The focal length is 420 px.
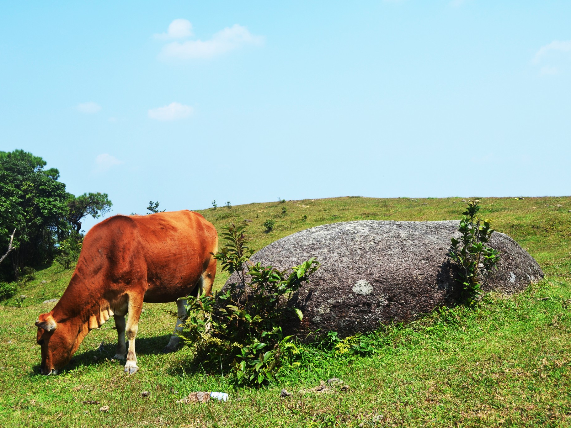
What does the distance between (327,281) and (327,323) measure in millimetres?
795

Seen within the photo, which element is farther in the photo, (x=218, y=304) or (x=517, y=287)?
(x=517, y=287)

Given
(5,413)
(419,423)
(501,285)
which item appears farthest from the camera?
(501,285)

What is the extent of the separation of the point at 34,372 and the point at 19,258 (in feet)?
125

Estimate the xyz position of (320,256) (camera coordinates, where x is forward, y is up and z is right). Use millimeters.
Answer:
(8769, -881, 733)

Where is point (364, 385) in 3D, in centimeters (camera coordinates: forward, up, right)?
(658, -267, 123)

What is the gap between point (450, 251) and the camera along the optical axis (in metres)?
9.23

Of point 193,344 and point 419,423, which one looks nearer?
point 419,423

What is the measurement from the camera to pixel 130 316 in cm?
927

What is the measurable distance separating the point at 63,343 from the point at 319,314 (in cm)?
558

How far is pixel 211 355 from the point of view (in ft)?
26.4

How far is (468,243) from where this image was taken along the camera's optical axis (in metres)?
9.27

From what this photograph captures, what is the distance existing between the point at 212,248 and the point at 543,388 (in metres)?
7.91

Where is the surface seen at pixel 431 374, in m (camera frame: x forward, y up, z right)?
(6.66, -2.53, 2.30)

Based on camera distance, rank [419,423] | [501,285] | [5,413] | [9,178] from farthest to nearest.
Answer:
[9,178] > [501,285] > [5,413] > [419,423]

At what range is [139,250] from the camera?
946 cm

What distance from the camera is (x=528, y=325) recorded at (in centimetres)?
804

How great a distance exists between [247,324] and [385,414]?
9.73 feet

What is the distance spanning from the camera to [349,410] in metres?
5.82

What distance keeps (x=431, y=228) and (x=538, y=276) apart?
318 cm

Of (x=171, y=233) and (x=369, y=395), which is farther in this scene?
(x=171, y=233)

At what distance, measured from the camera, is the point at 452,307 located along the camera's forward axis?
29.0ft

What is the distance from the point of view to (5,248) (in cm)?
3808
